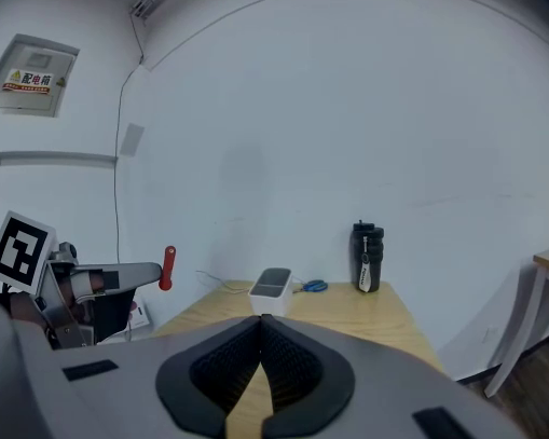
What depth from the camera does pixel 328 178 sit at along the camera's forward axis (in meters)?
0.495

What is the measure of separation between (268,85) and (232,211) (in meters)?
0.495

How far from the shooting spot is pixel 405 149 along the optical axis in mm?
420

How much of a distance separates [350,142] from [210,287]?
766 millimetres

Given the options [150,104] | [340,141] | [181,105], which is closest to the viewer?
[340,141]

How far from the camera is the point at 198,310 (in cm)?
40.7

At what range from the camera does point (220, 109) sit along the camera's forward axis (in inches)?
23.06

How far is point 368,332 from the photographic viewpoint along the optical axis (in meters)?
0.262

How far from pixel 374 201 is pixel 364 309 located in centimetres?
30.8

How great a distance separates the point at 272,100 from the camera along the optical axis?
1.724 feet

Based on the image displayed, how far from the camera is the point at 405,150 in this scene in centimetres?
42.0

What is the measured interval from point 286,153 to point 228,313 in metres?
0.519

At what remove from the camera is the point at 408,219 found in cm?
43.1

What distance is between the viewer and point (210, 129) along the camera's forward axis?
0.604 meters

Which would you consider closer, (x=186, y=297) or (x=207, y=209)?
(x=207, y=209)

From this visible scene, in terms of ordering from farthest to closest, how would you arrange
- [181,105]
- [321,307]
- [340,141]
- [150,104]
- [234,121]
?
[150,104] → [181,105] → [234,121] → [340,141] → [321,307]

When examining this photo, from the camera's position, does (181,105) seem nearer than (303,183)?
No

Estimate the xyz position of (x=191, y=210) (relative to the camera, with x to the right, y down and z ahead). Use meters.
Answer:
(-0.356, -0.042, 0.654)

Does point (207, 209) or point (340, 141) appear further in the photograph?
point (207, 209)

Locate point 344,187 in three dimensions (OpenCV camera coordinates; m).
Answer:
(0.214, -0.101, 0.484)

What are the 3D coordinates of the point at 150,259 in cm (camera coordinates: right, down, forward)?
(-71.2, 21.8, 77.2)

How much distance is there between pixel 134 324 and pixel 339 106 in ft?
4.374

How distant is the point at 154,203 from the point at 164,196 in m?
0.089
